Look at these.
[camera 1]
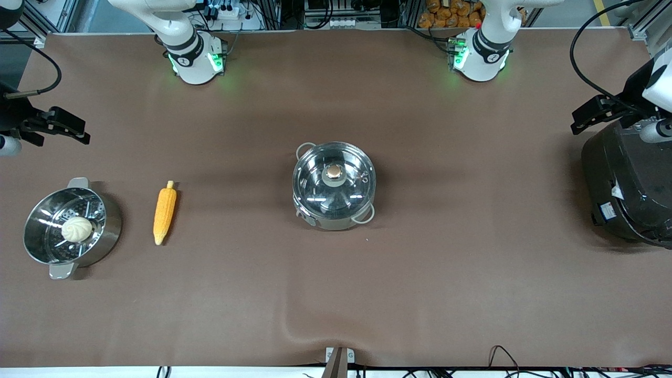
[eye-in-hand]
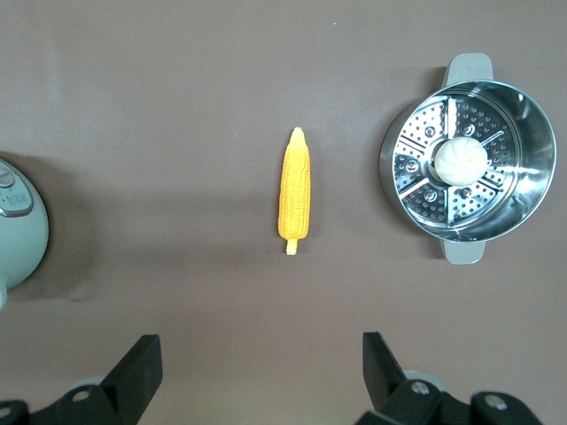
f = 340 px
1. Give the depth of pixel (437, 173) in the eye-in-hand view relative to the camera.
about 577 millimetres
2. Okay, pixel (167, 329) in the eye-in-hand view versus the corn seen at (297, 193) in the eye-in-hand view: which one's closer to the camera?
the corn seen at (297, 193) in the eye-in-hand view
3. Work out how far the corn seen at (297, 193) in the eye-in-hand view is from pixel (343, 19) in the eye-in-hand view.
about 287 millimetres
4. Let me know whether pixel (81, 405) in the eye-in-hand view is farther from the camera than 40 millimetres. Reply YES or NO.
YES
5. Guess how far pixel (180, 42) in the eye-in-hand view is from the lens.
about 551 millimetres
